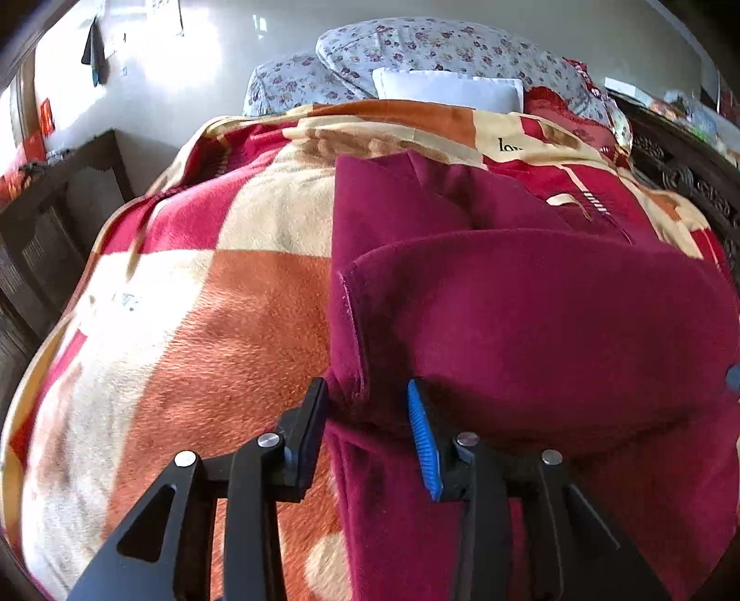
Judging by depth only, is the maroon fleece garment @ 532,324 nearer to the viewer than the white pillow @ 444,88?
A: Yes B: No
A
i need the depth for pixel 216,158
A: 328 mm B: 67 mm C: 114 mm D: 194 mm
A
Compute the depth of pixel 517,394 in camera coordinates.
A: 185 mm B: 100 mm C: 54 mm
B
